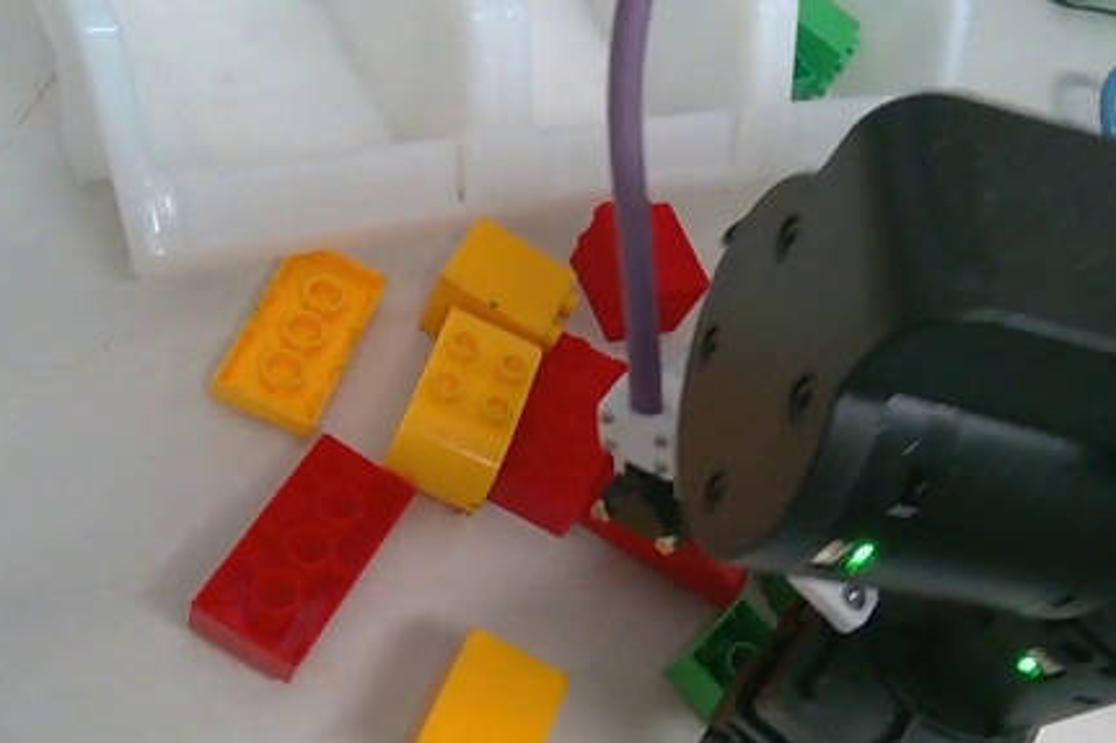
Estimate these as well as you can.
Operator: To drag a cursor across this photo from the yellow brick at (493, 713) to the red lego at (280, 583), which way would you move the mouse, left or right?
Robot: Left.
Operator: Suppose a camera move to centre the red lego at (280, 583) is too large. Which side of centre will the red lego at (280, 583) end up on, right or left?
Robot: Right.
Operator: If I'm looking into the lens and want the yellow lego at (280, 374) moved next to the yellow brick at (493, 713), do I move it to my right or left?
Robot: Left.
